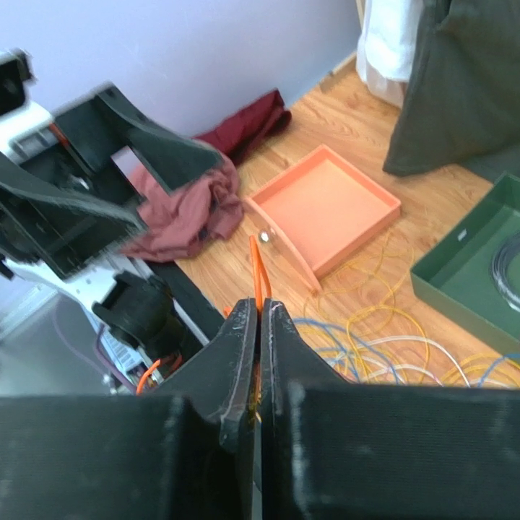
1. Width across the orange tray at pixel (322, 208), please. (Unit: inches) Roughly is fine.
7 in or so.
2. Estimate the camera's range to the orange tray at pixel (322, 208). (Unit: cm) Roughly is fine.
73 cm or so.
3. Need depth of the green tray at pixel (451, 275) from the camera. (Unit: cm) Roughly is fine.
59 cm from the camera.
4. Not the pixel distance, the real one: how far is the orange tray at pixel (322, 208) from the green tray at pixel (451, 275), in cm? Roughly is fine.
It comes to 22 cm.
